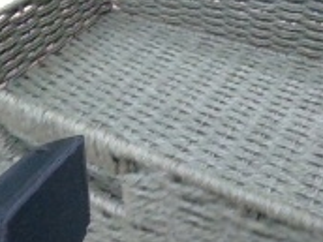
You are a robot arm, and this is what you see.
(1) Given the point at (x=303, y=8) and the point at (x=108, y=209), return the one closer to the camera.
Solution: the point at (x=108, y=209)
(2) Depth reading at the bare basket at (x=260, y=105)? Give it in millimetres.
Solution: 340 mm
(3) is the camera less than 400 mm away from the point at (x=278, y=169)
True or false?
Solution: true
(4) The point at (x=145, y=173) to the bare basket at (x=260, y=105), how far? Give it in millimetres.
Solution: 203 mm
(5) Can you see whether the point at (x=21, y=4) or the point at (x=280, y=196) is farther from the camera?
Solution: the point at (x=21, y=4)
